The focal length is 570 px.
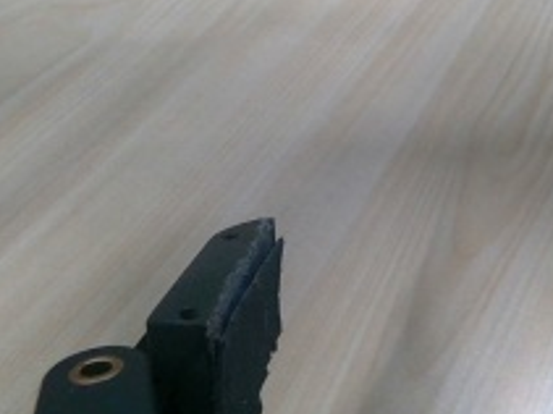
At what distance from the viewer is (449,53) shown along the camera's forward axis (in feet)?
0.773

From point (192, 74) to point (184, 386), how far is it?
16.7 centimetres

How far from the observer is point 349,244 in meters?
0.180

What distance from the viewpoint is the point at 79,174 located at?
195 mm

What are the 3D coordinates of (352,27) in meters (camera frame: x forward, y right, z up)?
(0.243, 0.033, 0.077)

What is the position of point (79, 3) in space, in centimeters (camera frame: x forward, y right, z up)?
(24.4, -7.6, 8.0)

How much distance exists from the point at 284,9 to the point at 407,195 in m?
0.106

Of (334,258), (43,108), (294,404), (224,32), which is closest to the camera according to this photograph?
(294,404)

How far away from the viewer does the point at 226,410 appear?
7.4cm

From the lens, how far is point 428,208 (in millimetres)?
188

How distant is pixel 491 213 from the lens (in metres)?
0.188

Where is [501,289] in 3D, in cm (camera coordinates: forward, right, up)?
(17.0, 7.1, -2.6)

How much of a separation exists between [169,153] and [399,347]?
10.0 cm

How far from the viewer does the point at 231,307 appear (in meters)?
0.078

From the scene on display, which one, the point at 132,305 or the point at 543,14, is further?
the point at 543,14

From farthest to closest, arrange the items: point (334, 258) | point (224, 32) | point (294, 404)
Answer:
point (224, 32) → point (334, 258) → point (294, 404)

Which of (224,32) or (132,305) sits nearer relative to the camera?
(132,305)

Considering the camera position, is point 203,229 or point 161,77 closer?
point 203,229

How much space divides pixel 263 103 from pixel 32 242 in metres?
0.089

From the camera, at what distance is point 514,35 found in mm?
244

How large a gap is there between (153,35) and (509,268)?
0.161 meters

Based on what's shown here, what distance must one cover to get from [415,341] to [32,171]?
13.1cm

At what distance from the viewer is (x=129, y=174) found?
196mm
